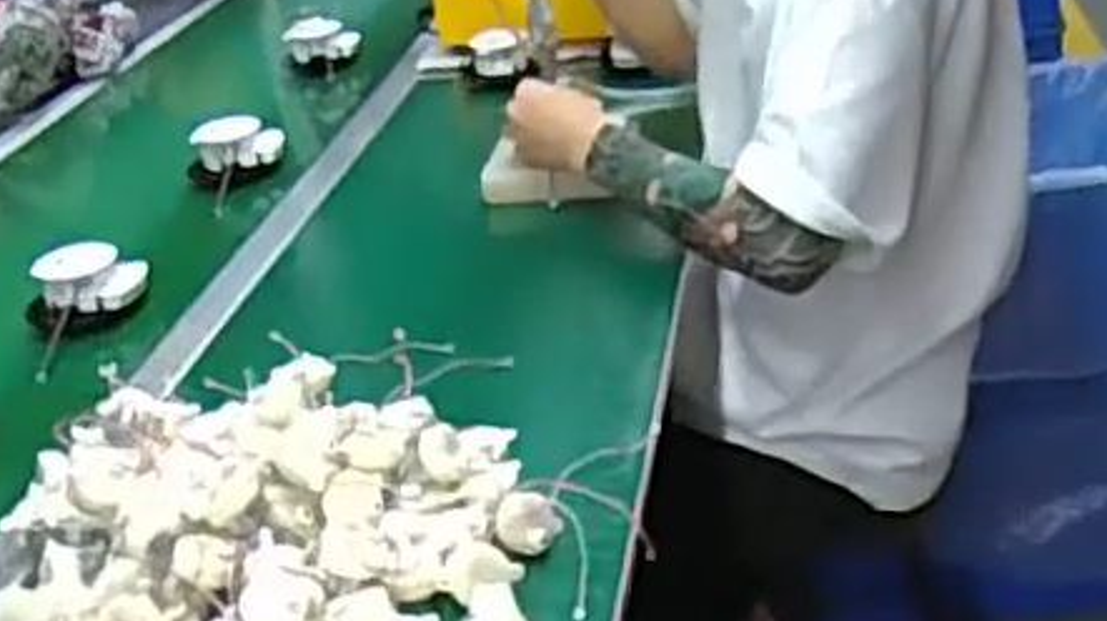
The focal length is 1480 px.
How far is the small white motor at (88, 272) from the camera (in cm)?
118.1
